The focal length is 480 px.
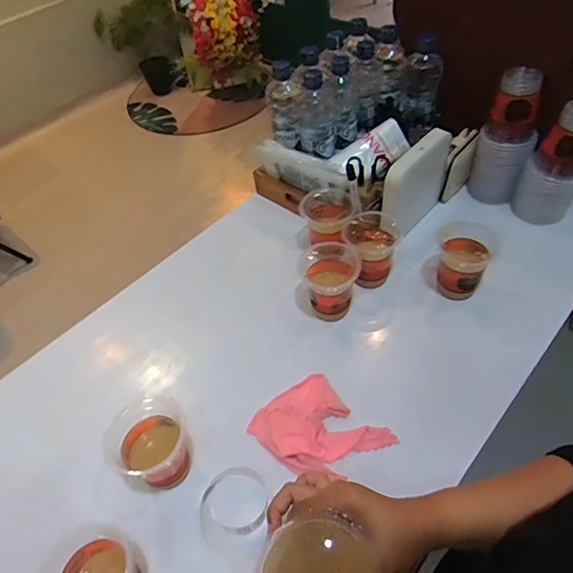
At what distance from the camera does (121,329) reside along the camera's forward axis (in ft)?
2.528

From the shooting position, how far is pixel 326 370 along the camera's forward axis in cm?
71.3

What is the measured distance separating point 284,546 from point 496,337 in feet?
1.551

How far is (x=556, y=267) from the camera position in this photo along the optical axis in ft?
2.643

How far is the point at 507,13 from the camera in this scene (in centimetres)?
97.2

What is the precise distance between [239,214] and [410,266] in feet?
1.148

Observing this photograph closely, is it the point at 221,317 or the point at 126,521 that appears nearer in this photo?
the point at 126,521

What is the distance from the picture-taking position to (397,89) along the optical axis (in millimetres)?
890

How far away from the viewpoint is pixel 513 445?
5.549 feet

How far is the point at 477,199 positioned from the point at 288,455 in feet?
1.995

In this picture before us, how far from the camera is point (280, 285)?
0.802m

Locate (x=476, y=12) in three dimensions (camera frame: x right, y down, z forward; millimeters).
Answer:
(388, -560, 977)

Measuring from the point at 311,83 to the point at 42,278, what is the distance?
6.251ft

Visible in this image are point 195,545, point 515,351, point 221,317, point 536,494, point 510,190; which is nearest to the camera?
point 536,494

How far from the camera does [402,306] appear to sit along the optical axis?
752 mm

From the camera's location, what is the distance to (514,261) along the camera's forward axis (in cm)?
80.3

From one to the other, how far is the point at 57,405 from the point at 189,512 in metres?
0.266

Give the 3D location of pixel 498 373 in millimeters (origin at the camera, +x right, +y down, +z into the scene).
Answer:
(295, 120, 665)

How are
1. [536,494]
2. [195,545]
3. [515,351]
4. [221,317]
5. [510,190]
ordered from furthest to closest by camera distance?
[510,190] > [221,317] > [515,351] > [195,545] > [536,494]

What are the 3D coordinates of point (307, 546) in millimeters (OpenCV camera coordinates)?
(16, 195, 361)

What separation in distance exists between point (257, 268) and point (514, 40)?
0.797 metres

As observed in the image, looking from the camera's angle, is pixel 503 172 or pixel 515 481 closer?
pixel 515 481

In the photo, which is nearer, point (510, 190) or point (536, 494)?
point (536, 494)
